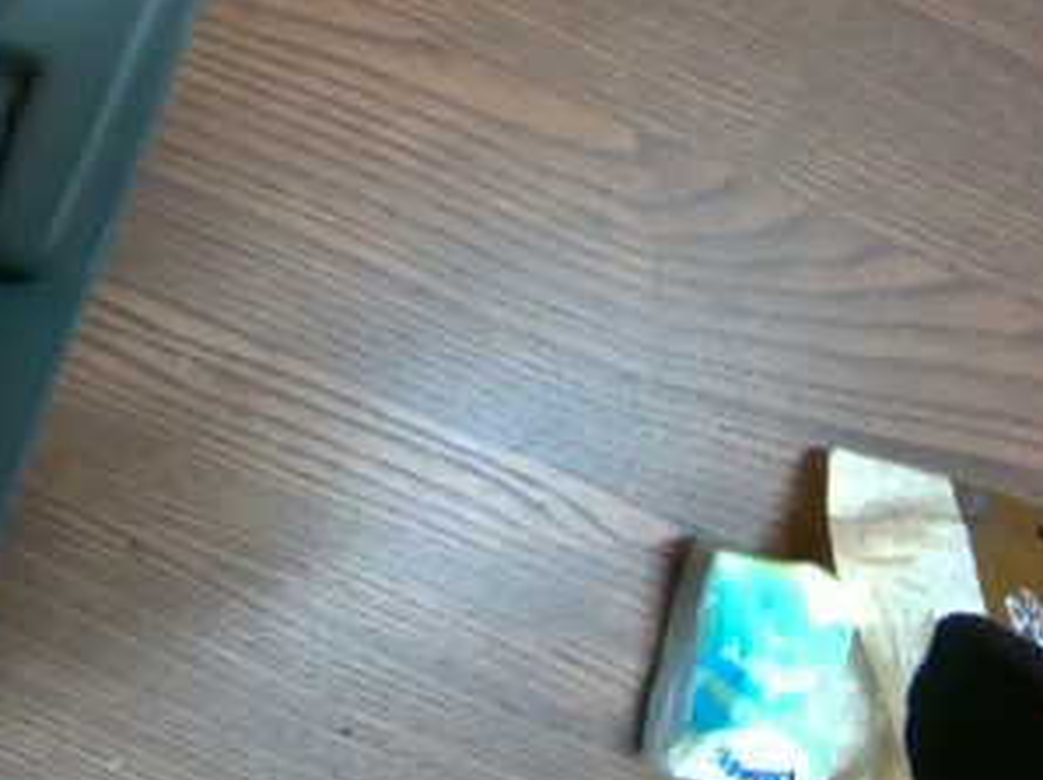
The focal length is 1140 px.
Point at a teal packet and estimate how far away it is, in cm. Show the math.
Position in the image: (754, 694)
Edges: (664, 651), (853, 701)
Size in pixels = √((853 − 664)² + (701 − 651)²) = 196 px
True size ≈ 5.9 cm
Depth = focal length × true size ÷ size in pixels = 1140 × 5.9 ÷ 196 = 34.3 cm
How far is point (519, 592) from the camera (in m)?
0.378
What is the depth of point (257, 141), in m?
0.389
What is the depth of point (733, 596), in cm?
35.7
